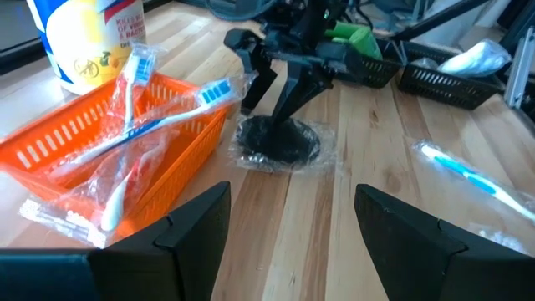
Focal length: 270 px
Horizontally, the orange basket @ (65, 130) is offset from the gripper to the left.
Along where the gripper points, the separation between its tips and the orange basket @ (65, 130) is 4.4 inches.
